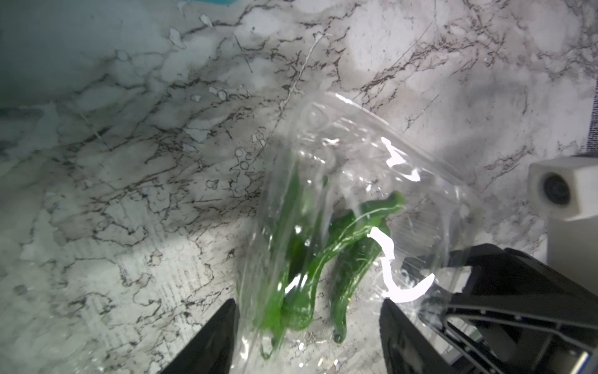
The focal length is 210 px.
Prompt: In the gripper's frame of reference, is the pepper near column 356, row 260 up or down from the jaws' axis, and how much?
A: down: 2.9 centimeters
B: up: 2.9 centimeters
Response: A

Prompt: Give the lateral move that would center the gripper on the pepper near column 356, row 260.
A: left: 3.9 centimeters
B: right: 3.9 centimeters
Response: B

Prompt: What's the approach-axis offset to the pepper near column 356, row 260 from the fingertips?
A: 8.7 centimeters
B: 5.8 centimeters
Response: B

